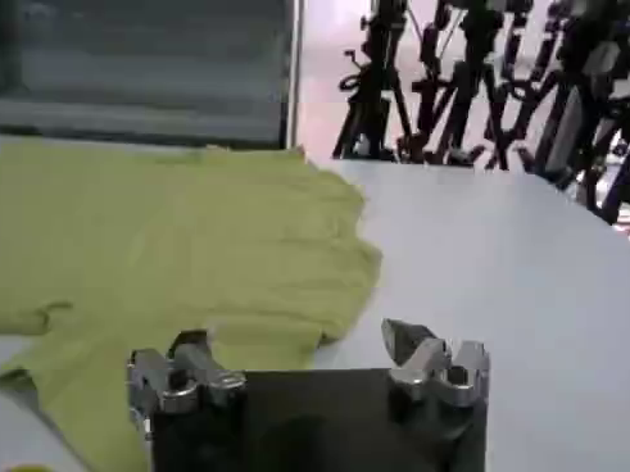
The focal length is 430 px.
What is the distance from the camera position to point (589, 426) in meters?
0.24

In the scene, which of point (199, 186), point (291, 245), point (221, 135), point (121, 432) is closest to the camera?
point (121, 432)

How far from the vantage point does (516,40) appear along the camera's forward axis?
1244mm

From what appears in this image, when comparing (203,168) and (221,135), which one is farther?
(221,135)

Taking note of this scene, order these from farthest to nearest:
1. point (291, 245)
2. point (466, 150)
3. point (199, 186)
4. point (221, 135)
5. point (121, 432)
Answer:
point (466, 150) → point (221, 135) → point (199, 186) → point (291, 245) → point (121, 432)

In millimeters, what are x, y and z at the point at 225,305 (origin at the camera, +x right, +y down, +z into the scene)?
(-65, 50, 302)

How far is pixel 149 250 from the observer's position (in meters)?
0.37

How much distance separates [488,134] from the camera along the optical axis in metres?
1.40

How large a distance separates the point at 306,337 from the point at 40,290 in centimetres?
20.0

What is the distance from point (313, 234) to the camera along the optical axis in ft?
1.39

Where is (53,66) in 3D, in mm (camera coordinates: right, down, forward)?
(-855, -554, 1341)

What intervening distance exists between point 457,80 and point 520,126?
1.106 feet

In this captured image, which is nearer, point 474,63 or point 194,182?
point 194,182

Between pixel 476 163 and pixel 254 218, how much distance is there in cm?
115.6

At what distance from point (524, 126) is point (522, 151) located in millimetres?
88

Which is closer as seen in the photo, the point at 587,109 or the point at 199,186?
the point at 199,186

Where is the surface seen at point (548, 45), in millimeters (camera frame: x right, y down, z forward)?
(695, -568, 1306)

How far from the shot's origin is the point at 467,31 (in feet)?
3.81

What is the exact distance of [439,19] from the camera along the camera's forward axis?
1.10 m

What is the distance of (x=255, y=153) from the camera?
2.110ft

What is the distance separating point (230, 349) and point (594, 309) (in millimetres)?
295

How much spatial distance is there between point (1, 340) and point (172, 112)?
985 mm

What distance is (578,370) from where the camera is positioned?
287 millimetres
